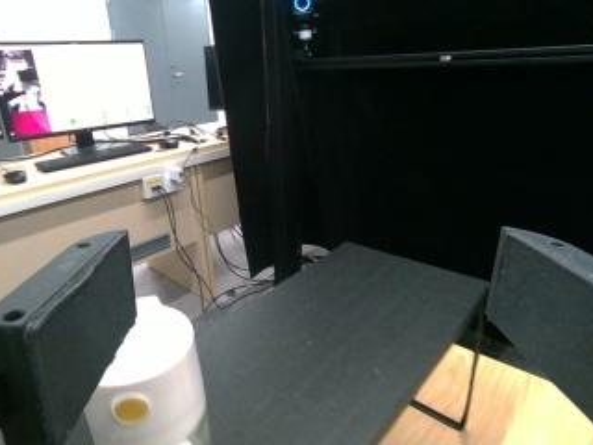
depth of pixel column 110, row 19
4.21 m.
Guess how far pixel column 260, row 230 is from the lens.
1.64 m.
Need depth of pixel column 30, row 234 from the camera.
1.27 m.
